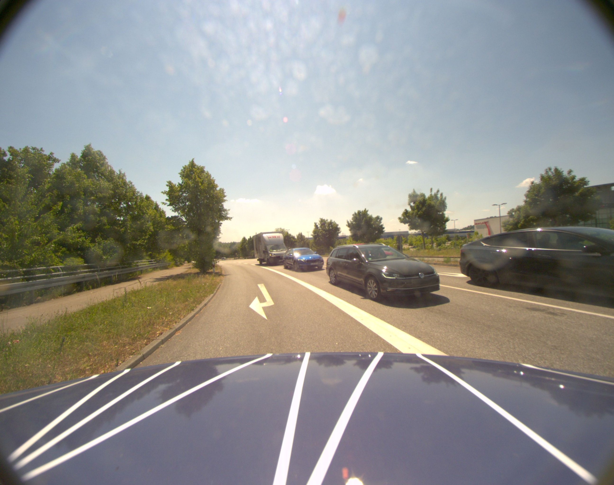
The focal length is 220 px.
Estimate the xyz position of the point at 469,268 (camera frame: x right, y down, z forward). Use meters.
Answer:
(4.93, 0.72, 6.60)

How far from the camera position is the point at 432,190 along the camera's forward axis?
28.3m

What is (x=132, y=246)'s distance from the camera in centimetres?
1405

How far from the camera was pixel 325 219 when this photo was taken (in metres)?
50.9

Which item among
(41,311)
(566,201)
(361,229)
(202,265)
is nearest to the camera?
(41,311)

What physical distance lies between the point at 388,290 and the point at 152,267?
72.4ft

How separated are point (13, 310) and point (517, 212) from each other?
4526 centimetres

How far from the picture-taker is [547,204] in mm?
21346

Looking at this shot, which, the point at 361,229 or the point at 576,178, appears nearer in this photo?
the point at 576,178

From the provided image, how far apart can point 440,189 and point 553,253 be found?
25.5m

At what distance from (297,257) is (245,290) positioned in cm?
551

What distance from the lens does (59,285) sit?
27.7 feet

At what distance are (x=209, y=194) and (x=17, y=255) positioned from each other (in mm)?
9775

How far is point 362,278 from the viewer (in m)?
6.02

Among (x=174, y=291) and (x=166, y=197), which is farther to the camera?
(x=166, y=197)

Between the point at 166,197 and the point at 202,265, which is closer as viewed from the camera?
the point at 166,197

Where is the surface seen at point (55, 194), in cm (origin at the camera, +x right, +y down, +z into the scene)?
(-1192, -236, 1017)

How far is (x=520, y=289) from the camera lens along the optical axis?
5.43 metres

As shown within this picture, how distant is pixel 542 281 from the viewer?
194 inches

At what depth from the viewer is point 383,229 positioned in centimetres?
4081

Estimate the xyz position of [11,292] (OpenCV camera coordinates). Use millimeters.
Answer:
(-9067, 1448, 6578)

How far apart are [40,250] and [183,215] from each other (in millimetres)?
8826

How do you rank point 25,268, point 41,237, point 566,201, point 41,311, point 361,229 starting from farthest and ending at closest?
point 361,229, point 566,201, point 41,237, point 25,268, point 41,311
